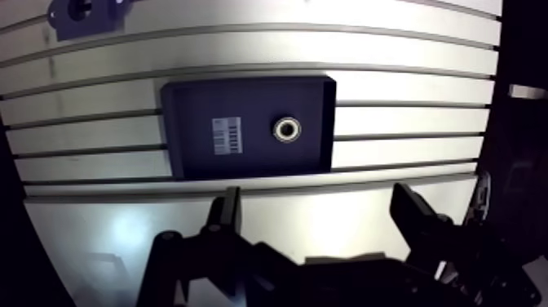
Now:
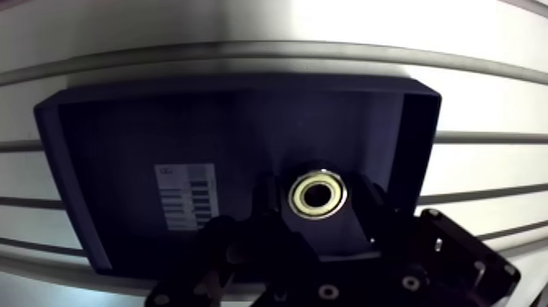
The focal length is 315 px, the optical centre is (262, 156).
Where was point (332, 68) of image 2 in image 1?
[291, 73]
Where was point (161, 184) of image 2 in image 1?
[214, 128]
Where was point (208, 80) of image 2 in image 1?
[239, 79]
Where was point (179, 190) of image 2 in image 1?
[223, 131]
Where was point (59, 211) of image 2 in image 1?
[149, 152]
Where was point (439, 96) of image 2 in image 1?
[335, 81]
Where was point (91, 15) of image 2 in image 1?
[184, 49]
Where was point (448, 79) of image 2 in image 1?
[348, 74]
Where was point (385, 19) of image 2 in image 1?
[313, 50]
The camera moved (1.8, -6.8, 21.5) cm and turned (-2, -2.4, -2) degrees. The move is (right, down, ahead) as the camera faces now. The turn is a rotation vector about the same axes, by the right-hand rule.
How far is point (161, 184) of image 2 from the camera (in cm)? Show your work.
Same point in image 1: (214, 128)
Lens distortion: small
Corrected for the turn = (214, 128) rotated by (2, 2.4, 2) degrees = (228, 116)
Disparity in y = 116 − 184 = -68 px
Pixels from centre = 116 − 156 = -40 px
Depth = (focal length × move down − pixels from centre × move ahead) ÷ disparity = (315 × (-6.8) − (-40) × 21.5) ÷ (-68) = (-2142 − (-860)) ÷ (-68) = -1282 ÷ (-68) = 18.9 cm
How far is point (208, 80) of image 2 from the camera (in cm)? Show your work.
Same point in image 1: (239, 79)
Lens distortion: small
Corrected for the turn = (239, 79) rotated by (2, 2.4, 2) degrees = (255, 67)
Disparity in x = 255 − 208 = 47 px
Pixels from centre = 255 − 262 = -7 px
Depth = (focal length × move right − pixels from centre × move ahead) ÷ disparity = (315 × 1.8 − (-7) × 21.5) ÷ 47 = (567 − (-150.5)) ÷ 47 = 717.5 ÷ 47 = 15.3 cm
